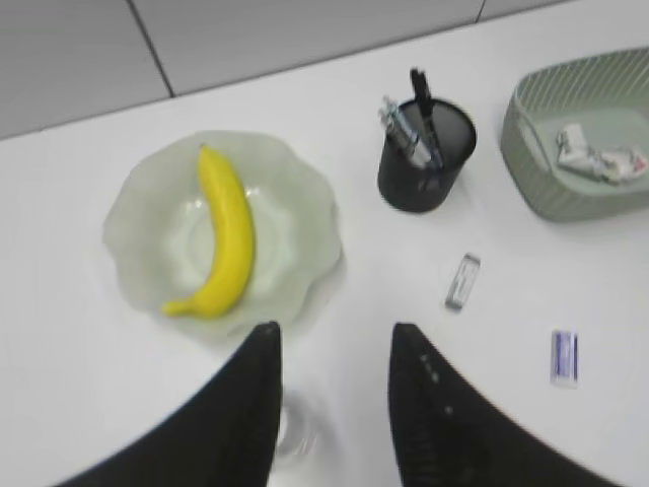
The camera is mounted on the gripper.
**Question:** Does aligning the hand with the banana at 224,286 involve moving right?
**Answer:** No

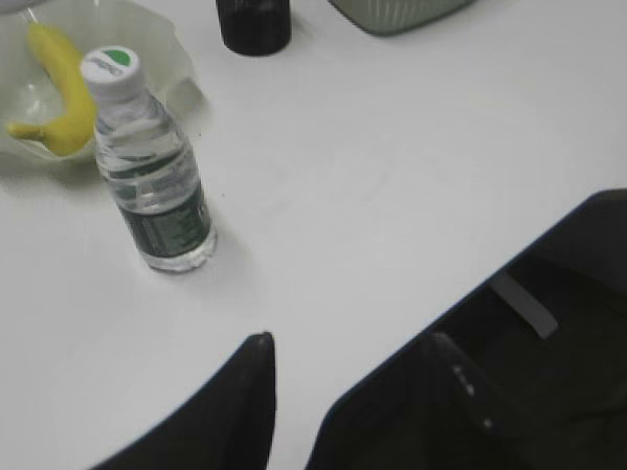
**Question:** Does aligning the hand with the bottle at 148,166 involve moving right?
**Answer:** No

